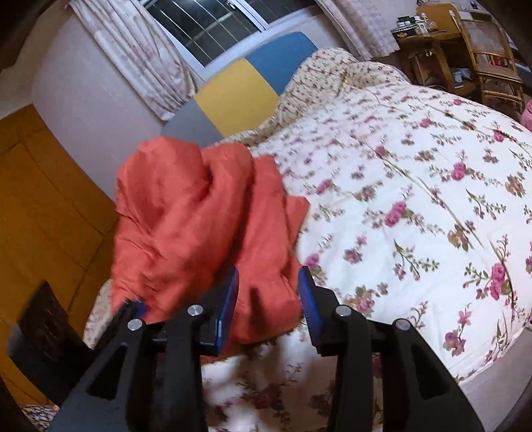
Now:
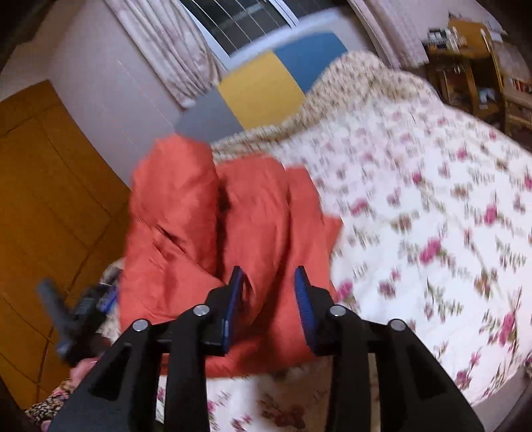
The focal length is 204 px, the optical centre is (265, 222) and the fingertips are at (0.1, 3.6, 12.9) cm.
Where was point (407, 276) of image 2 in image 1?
[373, 240]
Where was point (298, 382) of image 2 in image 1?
[271, 358]
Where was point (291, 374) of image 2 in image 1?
[264, 350]
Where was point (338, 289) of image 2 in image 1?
[305, 263]
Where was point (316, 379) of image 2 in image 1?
[288, 353]
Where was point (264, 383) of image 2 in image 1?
[240, 364]
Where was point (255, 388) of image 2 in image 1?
[232, 370]
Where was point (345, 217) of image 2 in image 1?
[311, 197]
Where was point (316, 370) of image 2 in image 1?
[287, 343]
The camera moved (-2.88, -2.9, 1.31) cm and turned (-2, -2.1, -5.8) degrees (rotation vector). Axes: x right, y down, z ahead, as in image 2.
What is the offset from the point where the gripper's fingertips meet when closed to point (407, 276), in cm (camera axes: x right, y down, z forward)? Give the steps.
In image 1: (373, 240)
Lens distortion: too large to triangulate
Estimated depth ≈ 15.1 cm
Right of the camera ≈ 13.1 cm
Down from the camera ≈ 5.0 cm
Offset = (right, down, depth) − fingertips = (13.1, 5.0, 15.1) − (0.1, 3.6, 12.9) = (13.0, 1.4, 2.2) cm
Is that point where the fingertips would close? no
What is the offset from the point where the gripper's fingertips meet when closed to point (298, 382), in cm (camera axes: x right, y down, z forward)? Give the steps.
In image 1: (271, 358)
Lens distortion: too large to triangulate
Estimated depth ≈ 13.3 cm
Right of the camera ≈ 2.8 cm
Down from the camera ≈ 13.7 cm
Offset = (right, down, depth) − fingertips = (2.8, 13.7, 13.3) − (0.1, 3.6, 12.9) = (2.7, 10.1, 0.4) cm
Is that point where the fingertips would close? no
